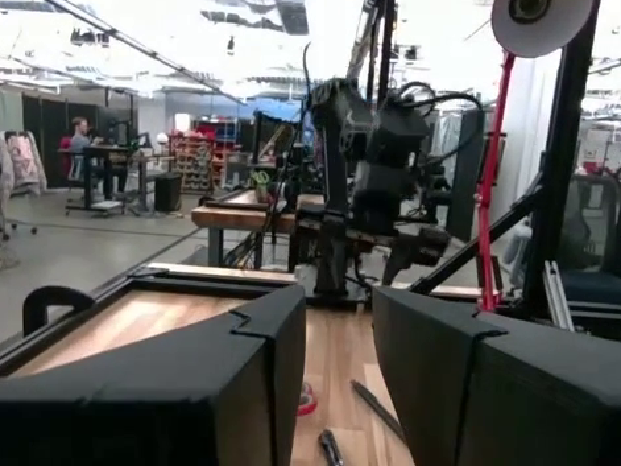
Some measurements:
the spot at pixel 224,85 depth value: 5.11 meters.
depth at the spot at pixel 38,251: 3.96 meters.
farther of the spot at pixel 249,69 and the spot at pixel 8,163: The spot at pixel 249,69.
